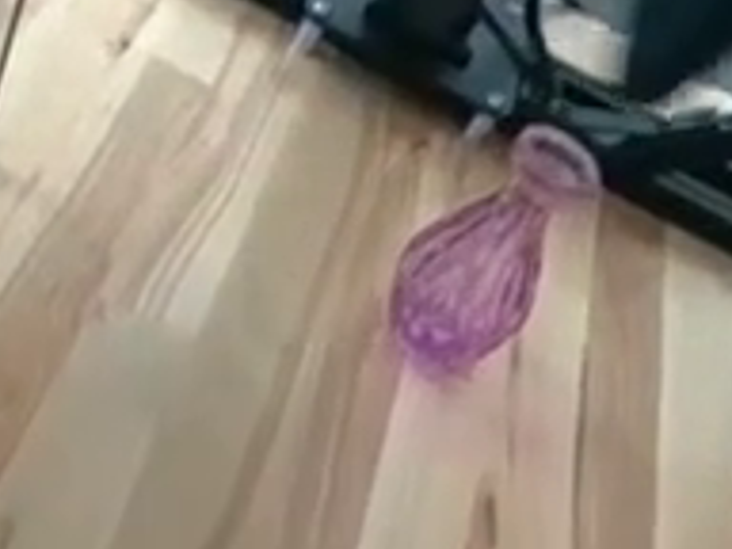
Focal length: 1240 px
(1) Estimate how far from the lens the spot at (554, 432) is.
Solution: 57cm
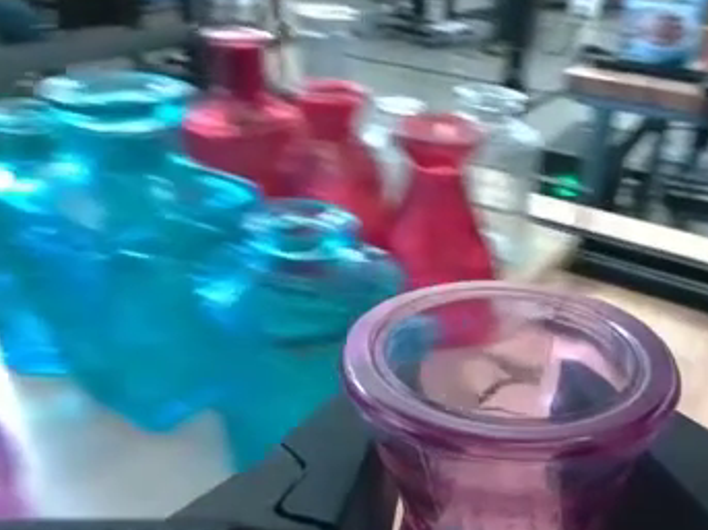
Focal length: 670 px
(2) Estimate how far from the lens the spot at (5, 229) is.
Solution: 27cm
